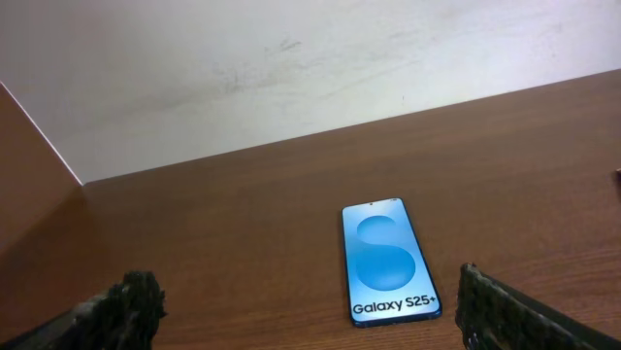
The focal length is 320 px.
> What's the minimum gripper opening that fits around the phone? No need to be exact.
It's about 75 millimeters across.
